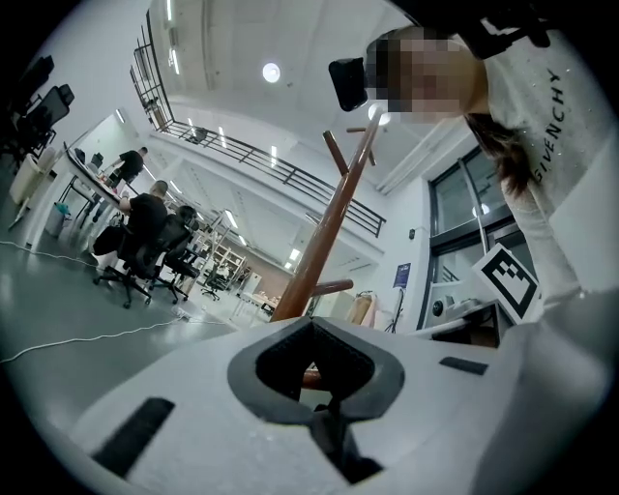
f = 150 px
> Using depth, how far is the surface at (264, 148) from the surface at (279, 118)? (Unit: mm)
1132 mm
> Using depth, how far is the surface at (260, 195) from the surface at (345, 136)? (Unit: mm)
2822 mm
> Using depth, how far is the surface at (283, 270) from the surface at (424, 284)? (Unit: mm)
4226 mm
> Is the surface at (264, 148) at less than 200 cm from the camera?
no
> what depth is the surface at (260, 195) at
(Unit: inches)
113.8 in
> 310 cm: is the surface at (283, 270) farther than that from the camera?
yes
